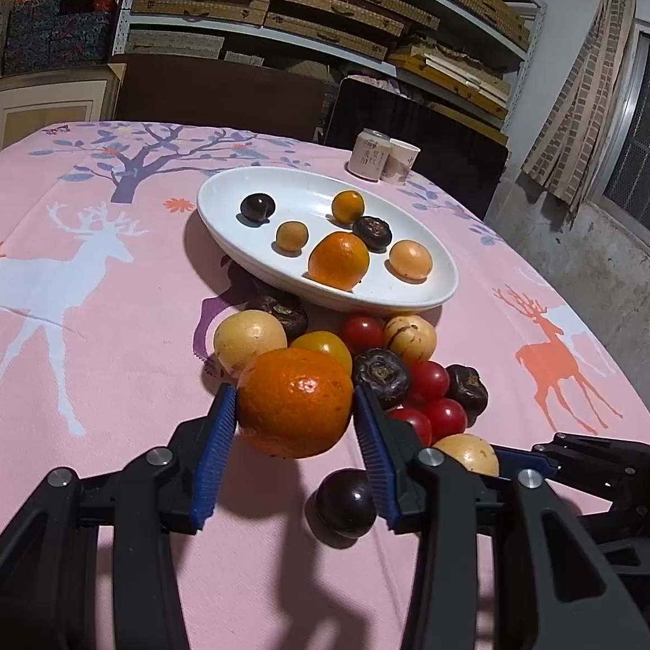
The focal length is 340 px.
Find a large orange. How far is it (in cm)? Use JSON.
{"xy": [294, 394], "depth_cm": 11.0}
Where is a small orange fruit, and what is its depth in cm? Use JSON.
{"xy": [340, 259], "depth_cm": 23.5}
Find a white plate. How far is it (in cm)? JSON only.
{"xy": [303, 196], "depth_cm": 39.5}
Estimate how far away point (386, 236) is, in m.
0.34
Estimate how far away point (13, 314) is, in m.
0.16
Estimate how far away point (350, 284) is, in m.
0.24
